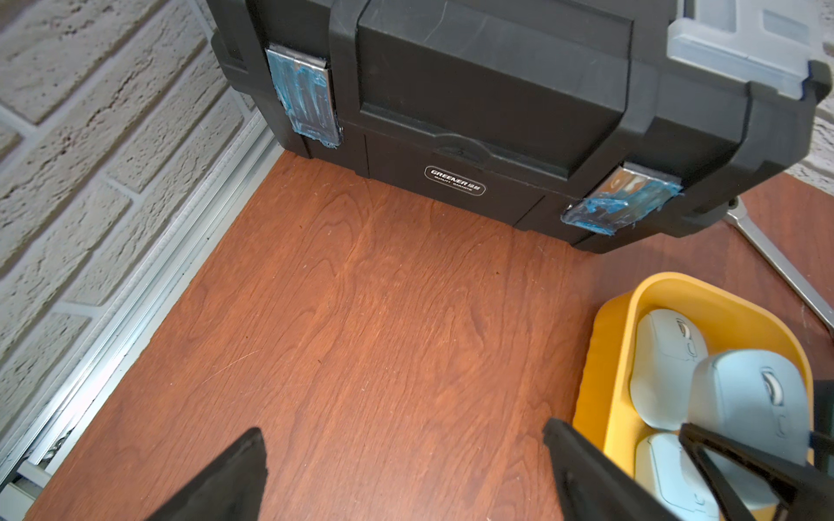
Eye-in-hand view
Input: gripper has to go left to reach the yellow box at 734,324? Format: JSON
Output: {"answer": false}
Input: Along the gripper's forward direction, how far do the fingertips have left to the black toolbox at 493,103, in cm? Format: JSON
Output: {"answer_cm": 16}
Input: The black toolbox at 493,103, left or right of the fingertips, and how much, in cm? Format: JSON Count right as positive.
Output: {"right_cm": 5}
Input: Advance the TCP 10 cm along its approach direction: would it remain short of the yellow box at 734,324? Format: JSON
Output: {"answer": true}
